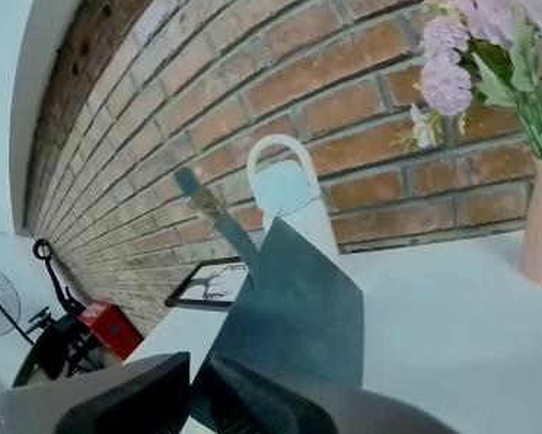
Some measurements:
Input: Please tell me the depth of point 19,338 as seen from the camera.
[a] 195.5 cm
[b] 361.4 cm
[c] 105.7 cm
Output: [c] 105.7 cm
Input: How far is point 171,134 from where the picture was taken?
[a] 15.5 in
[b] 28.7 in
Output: [a] 15.5 in
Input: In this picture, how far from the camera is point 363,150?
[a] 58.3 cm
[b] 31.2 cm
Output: [b] 31.2 cm
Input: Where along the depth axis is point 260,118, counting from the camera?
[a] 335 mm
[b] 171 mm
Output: [a] 335 mm
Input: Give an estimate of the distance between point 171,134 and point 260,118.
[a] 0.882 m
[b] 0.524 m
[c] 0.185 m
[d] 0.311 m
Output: [c] 0.185 m
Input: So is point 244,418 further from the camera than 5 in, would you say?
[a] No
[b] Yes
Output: [a] No
